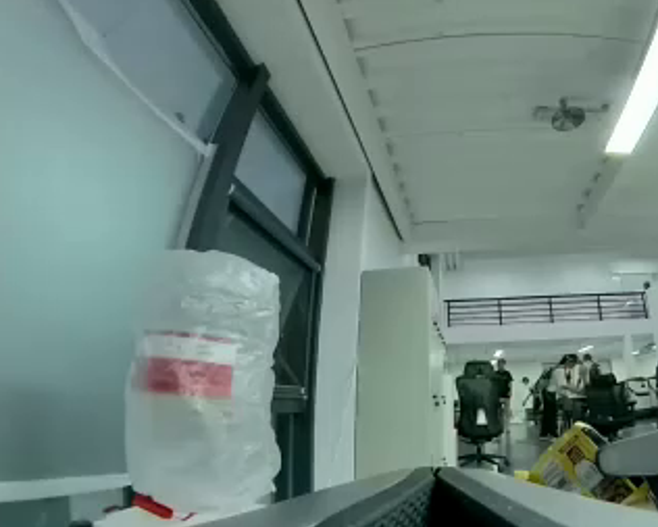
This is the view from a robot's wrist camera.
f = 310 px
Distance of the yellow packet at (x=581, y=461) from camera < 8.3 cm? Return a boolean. False
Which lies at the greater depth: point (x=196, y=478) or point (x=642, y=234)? point (x=642, y=234)
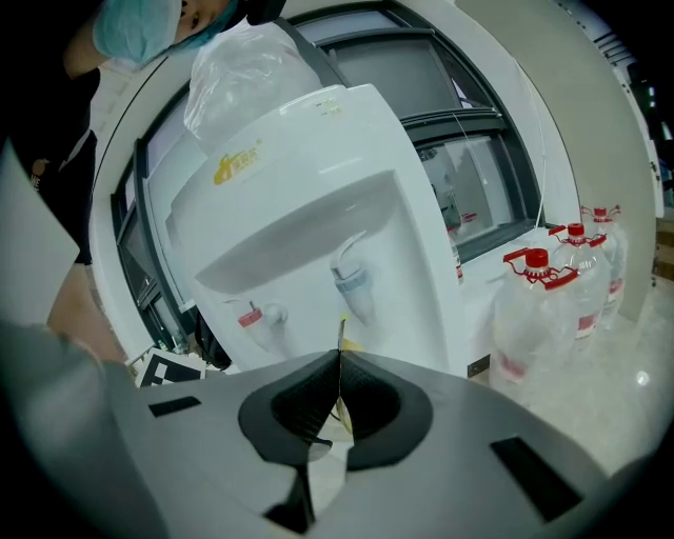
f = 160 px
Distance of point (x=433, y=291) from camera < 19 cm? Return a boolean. True
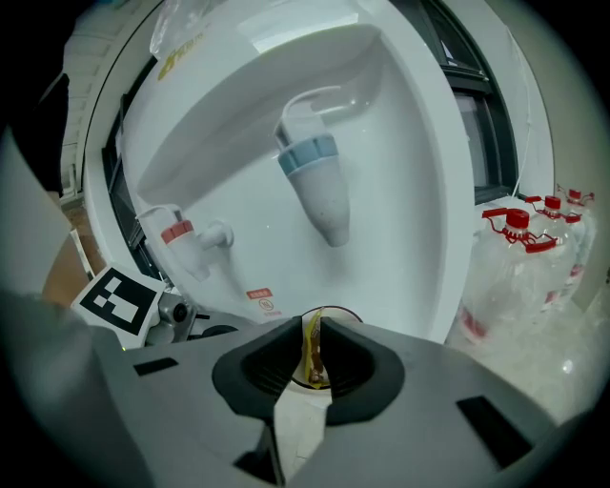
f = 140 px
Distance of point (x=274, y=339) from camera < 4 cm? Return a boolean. False
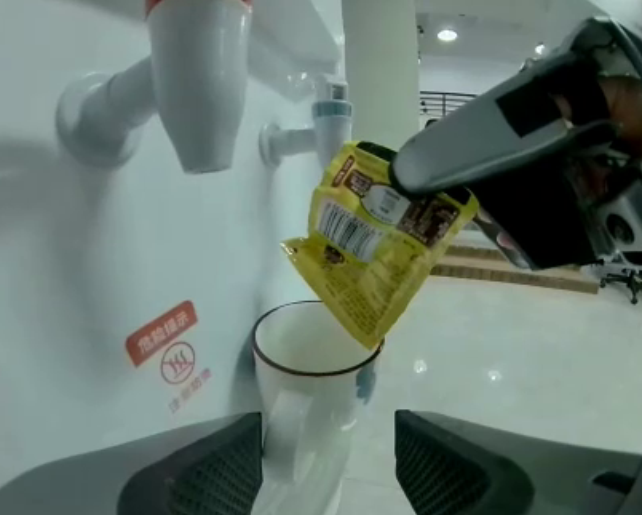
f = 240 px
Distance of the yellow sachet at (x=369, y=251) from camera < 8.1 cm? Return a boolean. False
